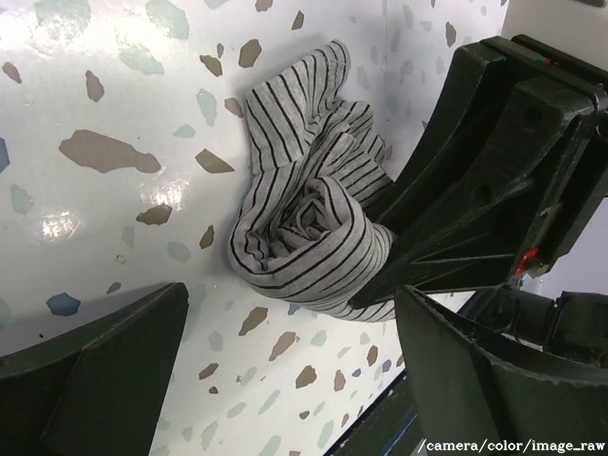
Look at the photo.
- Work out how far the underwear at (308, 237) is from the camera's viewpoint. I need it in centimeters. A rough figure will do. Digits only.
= 17
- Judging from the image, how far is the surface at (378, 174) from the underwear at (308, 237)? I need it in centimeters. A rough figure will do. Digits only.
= 6
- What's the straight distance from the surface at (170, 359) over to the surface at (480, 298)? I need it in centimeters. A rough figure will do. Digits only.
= 42
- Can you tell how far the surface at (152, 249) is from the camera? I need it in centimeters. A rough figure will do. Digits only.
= 14
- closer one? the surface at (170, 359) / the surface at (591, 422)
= surface at (591, 422)
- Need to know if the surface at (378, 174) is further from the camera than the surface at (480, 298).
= no
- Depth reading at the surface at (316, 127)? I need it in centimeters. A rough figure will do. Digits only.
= 18
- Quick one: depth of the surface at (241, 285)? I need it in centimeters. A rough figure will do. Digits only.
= 18
